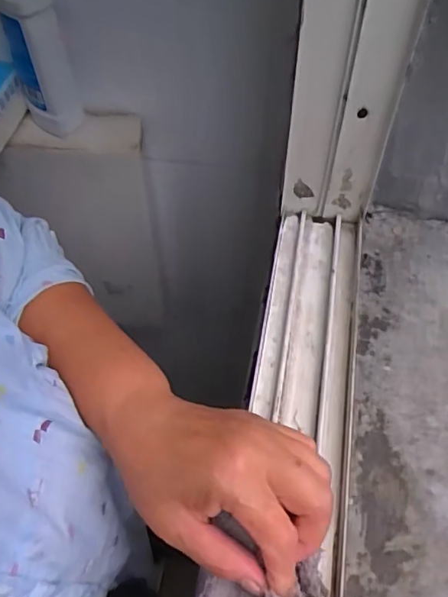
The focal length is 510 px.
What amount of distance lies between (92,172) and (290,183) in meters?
0.291

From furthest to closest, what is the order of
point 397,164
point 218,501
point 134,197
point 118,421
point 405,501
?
point 134,197 > point 397,164 > point 405,501 > point 118,421 > point 218,501

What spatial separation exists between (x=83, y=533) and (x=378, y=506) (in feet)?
0.598

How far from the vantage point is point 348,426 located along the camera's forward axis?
0.358m

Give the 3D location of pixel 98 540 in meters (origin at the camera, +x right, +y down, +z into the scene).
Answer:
(-0.080, 0.152, 0.323)

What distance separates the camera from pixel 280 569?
270mm

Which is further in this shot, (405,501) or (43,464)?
(405,501)

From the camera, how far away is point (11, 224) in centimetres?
36.0

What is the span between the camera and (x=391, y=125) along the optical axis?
0.368 m

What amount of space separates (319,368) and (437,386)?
84 mm

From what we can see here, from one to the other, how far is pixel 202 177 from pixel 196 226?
0.095m

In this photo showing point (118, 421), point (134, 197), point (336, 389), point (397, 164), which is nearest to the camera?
point (118, 421)

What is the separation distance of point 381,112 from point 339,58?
0.165 feet

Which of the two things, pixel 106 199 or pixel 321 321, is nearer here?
pixel 321 321

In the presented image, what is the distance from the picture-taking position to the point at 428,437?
1.159ft

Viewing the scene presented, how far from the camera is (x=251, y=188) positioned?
27.30 inches

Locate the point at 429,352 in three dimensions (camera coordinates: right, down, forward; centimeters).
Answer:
(15.1, 3.9, 38.7)

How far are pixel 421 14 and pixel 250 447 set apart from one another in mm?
255

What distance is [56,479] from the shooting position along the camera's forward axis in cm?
29.2

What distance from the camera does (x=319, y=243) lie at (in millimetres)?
436

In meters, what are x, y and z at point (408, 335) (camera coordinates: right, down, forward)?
(0.139, 0.028, 0.394)

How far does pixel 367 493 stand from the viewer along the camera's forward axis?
0.334 metres
